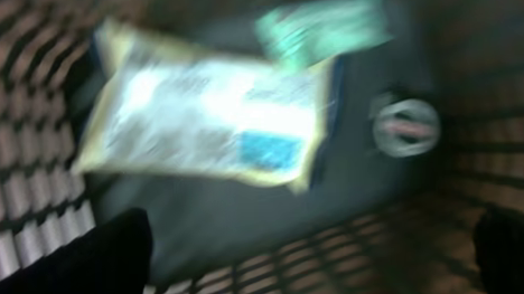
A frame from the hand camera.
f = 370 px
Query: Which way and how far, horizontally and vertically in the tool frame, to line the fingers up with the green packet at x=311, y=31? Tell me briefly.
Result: You'd move 0.2 cm right and 3.5 cm down.
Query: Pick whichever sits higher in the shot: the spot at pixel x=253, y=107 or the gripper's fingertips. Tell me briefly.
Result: The spot at pixel x=253, y=107 is higher in the shot.
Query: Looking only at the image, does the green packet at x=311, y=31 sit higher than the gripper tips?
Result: Yes.
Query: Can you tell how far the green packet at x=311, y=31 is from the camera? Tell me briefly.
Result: 39.7 cm.
